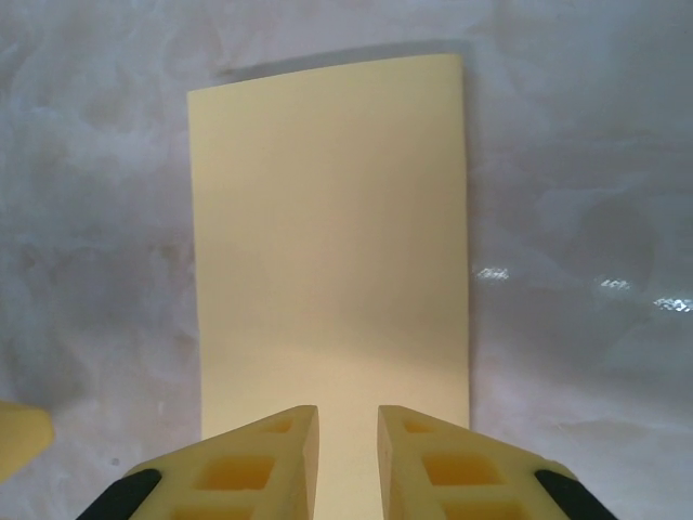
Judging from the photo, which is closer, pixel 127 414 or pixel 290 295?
pixel 290 295

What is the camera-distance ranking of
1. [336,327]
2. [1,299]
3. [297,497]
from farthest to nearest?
[1,299], [336,327], [297,497]

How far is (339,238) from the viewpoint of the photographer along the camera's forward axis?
0.474 feet

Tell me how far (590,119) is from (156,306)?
0.559ft

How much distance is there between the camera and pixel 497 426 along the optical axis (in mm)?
129

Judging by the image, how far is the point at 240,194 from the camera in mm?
159

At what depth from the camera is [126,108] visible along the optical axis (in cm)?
18.3

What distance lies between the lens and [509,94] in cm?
12.5

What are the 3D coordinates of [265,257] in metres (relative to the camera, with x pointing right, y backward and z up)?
(-0.030, -0.156, 0.003)

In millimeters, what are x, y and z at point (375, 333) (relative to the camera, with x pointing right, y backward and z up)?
(9, -141, -23)

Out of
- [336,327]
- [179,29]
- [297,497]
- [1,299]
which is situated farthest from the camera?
[1,299]

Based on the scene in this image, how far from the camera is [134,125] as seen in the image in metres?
0.181

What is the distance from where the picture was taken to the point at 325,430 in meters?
0.150

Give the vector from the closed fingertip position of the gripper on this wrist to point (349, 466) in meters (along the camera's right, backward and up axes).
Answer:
(0.000, -0.054, -0.035)

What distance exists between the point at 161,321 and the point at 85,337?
4.9 centimetres

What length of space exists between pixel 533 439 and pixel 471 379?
0.024 metres

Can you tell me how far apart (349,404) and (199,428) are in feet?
0.225

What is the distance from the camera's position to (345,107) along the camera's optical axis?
142mm

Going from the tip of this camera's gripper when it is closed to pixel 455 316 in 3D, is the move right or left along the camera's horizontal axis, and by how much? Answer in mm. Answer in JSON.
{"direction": "right", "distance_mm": 33}

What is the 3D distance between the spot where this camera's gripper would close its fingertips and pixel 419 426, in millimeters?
20

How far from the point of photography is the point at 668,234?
11.1cm

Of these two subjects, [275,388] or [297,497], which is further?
[275,388]

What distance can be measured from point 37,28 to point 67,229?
9.9 centimetres

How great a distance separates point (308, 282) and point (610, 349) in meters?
0.094

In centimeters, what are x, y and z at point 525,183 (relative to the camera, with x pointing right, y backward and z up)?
(5.2, -12.4, 2.4)

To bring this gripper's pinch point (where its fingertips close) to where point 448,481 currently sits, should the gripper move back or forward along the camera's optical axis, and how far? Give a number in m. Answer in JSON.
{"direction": "back", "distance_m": 0.022}

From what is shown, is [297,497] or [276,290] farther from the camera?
[276,290]
